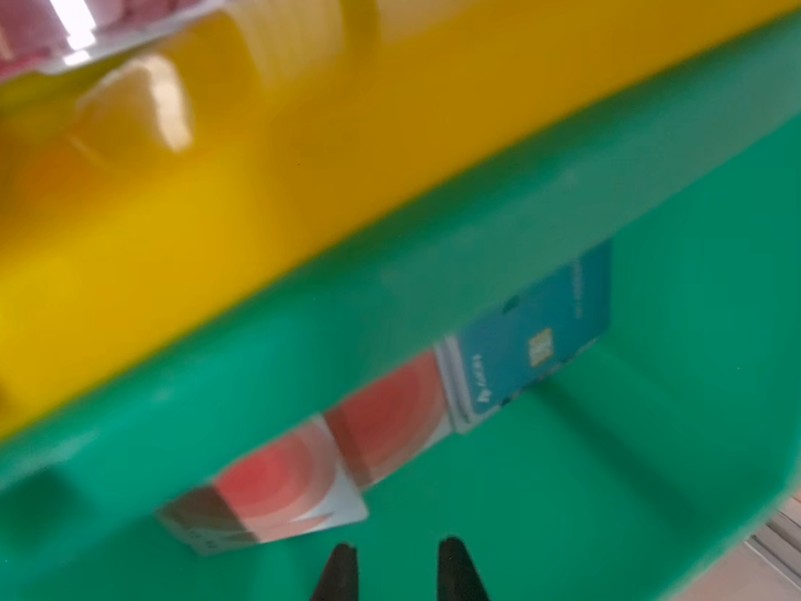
**Placing a thin print of this photo face down on a lightbox and looking down through the paper, which side would the green bin at (633, 468) appear on: left or right?**
left

**Which half of the frame is the better place to drop a tool that must not touch the part of the green bin at (633, 468), left or right?**
left

**If a hook dragged the red circle at (275, 505) horizontally until it lined up with the picture's centre, would it move right or left?**
right

**From the camera's viewpoint, on which side of the red circle at (275, 505) is the blue card at (536, 332) located: right or left?**
right

**Relative to the gripper in the camera image, which side does the blue card at (536, 332) leave unoccupied, right or left?**
left

